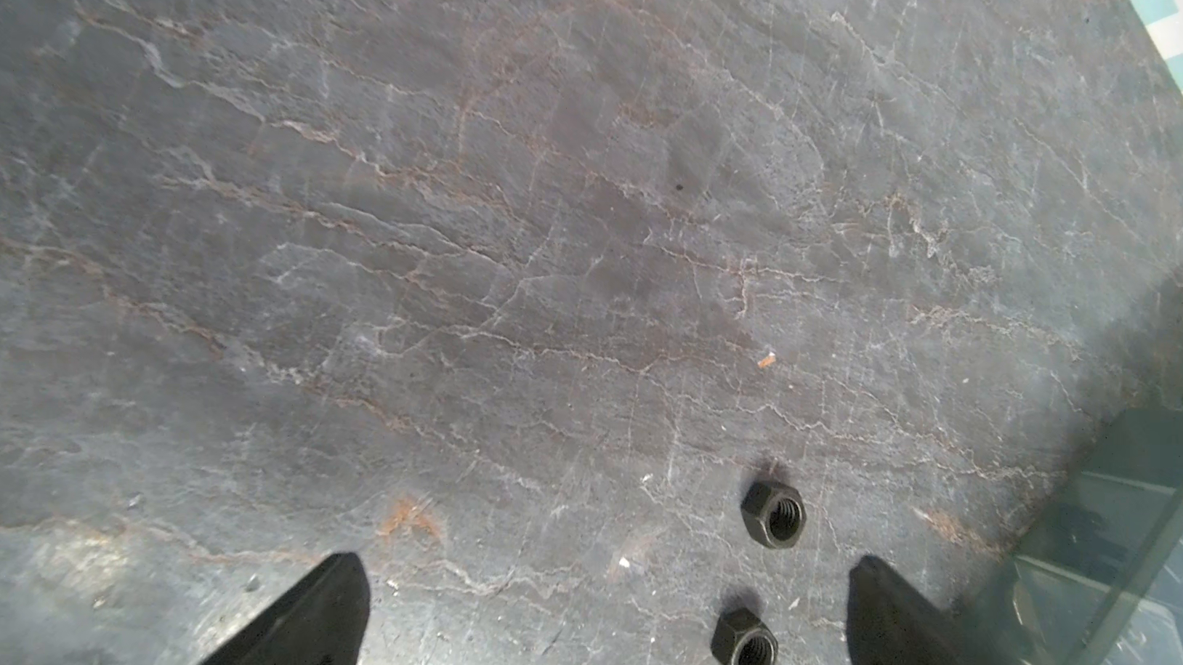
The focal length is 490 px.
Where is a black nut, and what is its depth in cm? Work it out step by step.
Pixel: (744, 642)
Edge pixels: (723, 664), (767, 628)
Size in pixels = sqrt((767 - 723)**2 + (664 - 628)**2) = 57 px
Real size ~ 2.0 cm
Depth = focal length * real size / size in pixels = 490 * 2.0 / 57 = 17.2 cm
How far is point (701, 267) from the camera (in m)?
0.186
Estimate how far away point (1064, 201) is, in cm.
27.4
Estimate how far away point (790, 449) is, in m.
0.198
